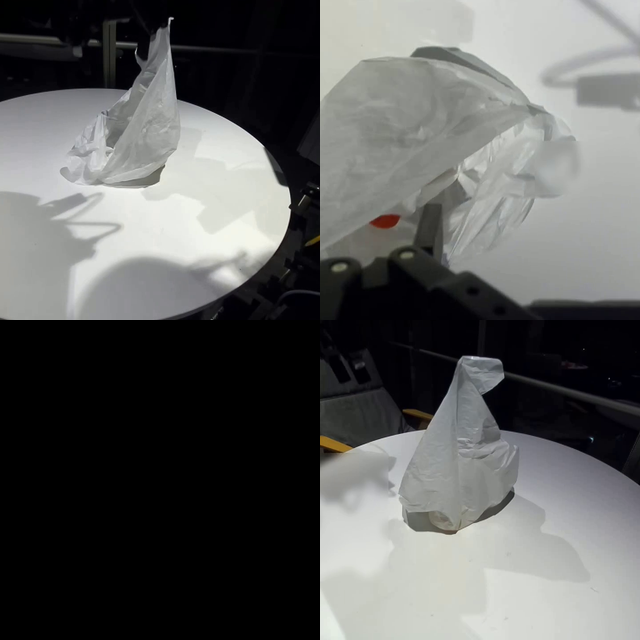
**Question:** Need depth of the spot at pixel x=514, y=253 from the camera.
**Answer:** 23.6 inches

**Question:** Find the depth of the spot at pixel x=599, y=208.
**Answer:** 20.6 inches

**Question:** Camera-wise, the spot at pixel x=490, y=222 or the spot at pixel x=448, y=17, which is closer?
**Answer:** The spot at pixel x=448, y=17

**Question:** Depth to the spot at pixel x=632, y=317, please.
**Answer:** 3.6 inches

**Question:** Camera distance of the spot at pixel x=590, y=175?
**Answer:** 19.5 inches

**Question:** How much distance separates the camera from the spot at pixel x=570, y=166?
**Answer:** 19.3 inches

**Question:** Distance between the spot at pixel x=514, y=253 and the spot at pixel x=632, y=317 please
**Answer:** 20.5 inches

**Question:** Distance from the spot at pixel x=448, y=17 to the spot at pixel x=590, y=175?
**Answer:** 10.3 inches

